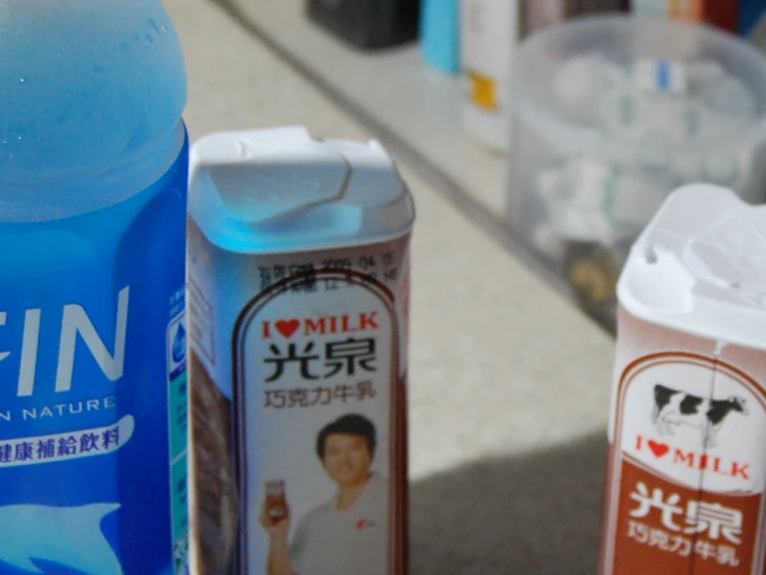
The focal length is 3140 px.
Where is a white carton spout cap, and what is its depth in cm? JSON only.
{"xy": [743, 269], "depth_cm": 68.0}
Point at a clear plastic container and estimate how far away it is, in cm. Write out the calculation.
Position in the image: (630, 133)
Endpoints: (509, 217), (754, 49)
Size in pixels = sqrt((754 - 509)**2 + (217 - 49)**2) = 297 px
True size ~ 8.3 cm
Depth = focal length * true size / size in pixels = 3140 * 8.3 / 297 = 87.8 cm
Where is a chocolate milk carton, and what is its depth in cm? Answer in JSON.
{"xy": [721, 449], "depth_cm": 68.6}
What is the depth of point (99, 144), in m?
0.623
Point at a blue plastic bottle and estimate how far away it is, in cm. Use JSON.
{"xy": [23, 319], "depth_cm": 62.2}
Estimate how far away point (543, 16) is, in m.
0.930
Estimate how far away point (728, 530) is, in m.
0.697
